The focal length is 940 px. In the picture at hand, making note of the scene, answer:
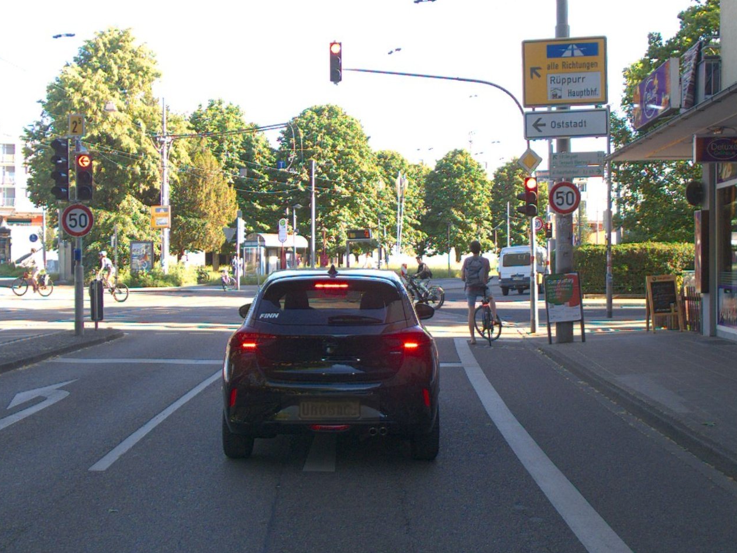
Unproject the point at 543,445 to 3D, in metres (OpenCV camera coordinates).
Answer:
(1.51, 1.38, 8.13)

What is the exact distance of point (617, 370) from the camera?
12.3m

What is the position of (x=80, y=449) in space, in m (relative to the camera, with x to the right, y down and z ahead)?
(-2.32, 1.33, 7.63)

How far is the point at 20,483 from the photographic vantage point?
6.51 m

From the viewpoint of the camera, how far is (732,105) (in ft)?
39.3

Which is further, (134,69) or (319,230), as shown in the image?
(319,230)

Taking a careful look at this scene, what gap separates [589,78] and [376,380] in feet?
39.3

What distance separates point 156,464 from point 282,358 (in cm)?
121

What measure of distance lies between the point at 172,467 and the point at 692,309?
46.9 ft

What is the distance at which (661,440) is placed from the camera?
8285mm

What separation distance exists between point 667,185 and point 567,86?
26.5 m

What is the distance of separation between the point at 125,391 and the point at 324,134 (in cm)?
6464

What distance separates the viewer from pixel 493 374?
12887 mm

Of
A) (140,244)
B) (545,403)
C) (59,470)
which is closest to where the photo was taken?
(59,470)

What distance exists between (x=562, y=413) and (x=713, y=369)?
319cm

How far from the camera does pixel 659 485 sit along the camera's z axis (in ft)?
21.8

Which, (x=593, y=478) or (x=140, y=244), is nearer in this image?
(x=593, y=478)

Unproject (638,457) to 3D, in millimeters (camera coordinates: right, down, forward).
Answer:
(2139, 1370, 7500)

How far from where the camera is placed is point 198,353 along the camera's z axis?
50.4 feet

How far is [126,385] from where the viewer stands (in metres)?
11.6

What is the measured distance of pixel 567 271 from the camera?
38.0m

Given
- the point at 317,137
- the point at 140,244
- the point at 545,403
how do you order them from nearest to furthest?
the point at 545,403 < the point at 140,244 < the point at 317,137

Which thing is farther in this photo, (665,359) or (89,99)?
(89,99)
